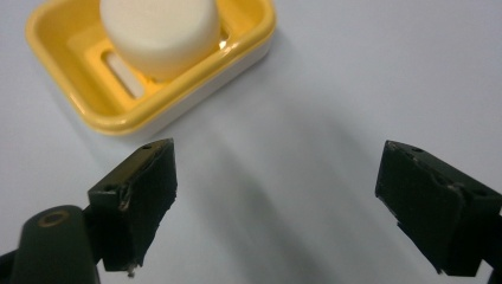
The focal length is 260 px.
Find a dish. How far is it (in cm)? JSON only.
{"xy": [71, 65], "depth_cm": 15.2}
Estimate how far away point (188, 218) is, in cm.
15.6
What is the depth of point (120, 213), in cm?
6.2
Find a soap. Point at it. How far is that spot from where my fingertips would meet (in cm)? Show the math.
Where the fingertips would meet: pixel (270, 156), depth ≈ 11.2 cm
Soap: pixel (160, 30), depth ≈ 13.4 cm
Ahead = object depth − fingertip depth = 13.4 − 11.2 = 2.2 cm
Right of the fingertips ≈ -5.6 cm
Down from the fingertips ≈ -6.5 cm
Distance = √(ahead² + right² + down²) = √(2.2² + (-5.6)² + (-6.5)²) = 8.9 cm
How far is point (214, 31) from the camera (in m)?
0.145
